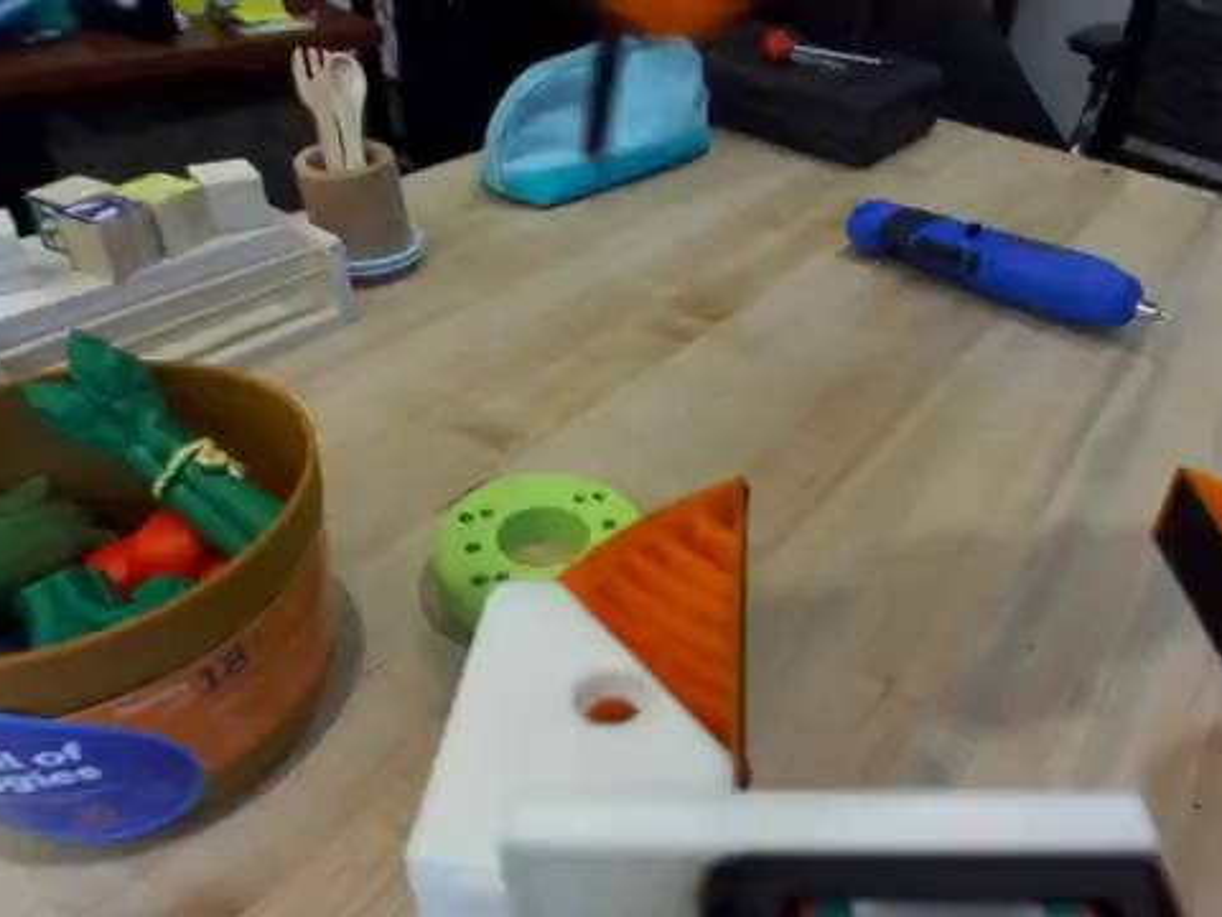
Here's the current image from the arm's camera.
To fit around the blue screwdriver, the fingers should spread 0.046 metres.
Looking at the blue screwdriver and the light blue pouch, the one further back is the light blue pouch.
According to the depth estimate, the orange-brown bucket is 0.259 metres from the camera.
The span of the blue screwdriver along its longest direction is 0.220 metres.
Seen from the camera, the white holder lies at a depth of 0.480 metres.
